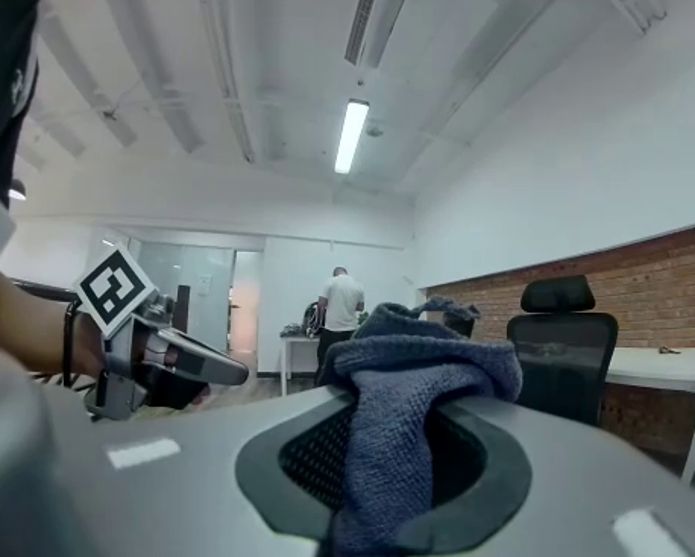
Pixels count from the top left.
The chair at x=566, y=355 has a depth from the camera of 0.668 m.
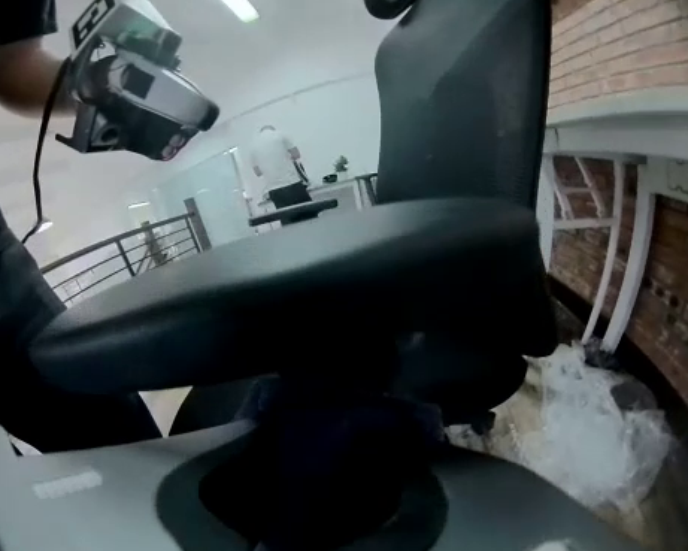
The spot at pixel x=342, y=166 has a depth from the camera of 2.469 m.
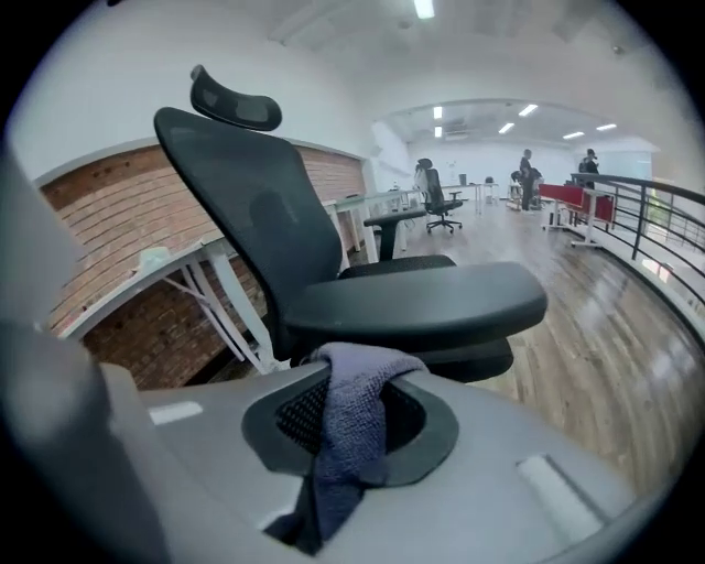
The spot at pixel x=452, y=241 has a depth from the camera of 2.039 m.
